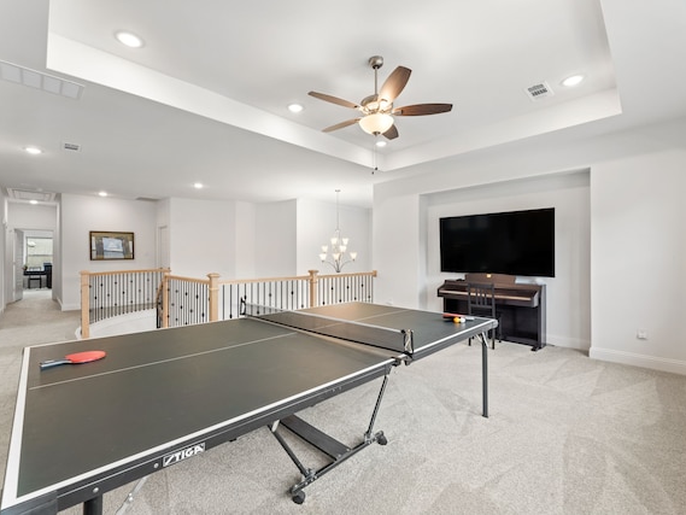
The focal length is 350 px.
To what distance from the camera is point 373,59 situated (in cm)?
292

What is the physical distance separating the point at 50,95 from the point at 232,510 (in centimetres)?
359

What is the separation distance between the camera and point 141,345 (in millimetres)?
1990

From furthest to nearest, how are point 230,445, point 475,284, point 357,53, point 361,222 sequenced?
point 361,222 > point 475,284 > point 357,53 > point 230,445

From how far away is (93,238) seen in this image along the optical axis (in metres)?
8.19

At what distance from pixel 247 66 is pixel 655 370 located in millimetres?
5137

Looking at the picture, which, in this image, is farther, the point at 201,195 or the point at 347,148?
the point at 201,195

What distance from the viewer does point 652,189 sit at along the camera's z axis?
382 cm

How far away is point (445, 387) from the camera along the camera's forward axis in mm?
3278

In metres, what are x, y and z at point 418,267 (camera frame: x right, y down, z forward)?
(1.29, 0.16, 5.92)

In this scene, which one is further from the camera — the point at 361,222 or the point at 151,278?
the point at 361,222

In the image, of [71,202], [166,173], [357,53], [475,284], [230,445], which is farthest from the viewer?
[71,202]

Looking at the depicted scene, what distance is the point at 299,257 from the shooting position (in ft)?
27.5

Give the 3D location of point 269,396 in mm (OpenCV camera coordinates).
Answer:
(-274, 514, 1274)

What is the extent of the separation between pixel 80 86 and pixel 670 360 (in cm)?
621

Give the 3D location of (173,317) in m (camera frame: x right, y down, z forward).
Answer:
(-3.17, 1.12, 6.36)

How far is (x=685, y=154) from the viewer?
364 cm

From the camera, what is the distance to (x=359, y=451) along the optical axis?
2.21 meters

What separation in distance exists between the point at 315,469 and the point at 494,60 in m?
3.48

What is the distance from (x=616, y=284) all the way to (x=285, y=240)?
6.58m

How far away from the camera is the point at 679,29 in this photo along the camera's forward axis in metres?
2.29

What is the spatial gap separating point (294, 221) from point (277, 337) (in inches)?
251

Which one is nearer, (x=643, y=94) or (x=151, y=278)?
(x=643, y=94)
